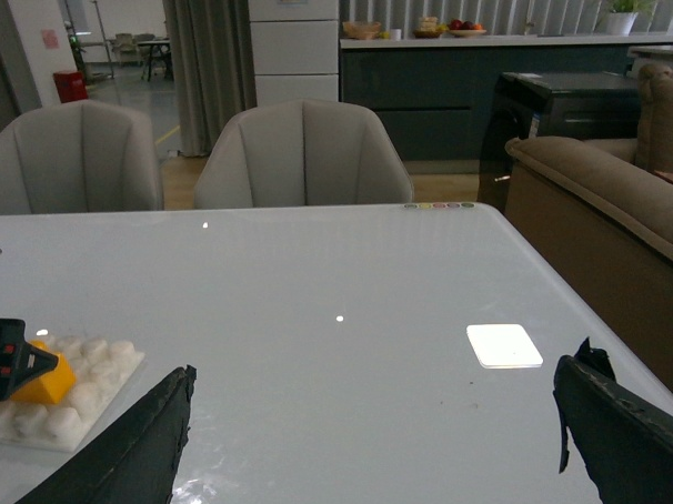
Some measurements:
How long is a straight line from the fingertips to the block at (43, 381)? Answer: Measured from the fingertips, the block at (43, 381) is 384 mm away.
